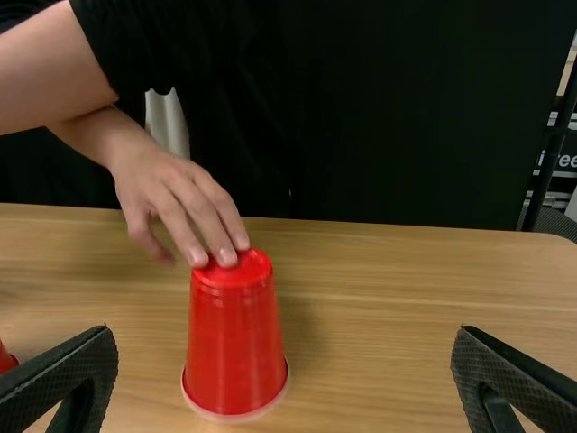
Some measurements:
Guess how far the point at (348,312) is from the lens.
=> 0.404m
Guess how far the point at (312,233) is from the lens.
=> 0.595m
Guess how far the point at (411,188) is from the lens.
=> 0.802m
